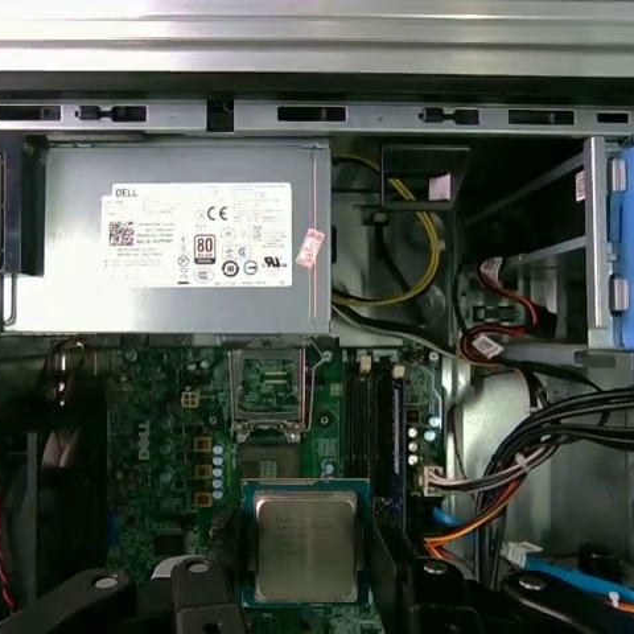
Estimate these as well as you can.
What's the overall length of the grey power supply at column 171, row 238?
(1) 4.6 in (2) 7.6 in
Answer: (1) 4.6 in
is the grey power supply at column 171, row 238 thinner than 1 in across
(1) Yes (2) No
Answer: (2) No
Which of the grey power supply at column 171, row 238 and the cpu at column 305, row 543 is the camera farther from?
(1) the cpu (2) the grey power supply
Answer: (2) the grey power supply
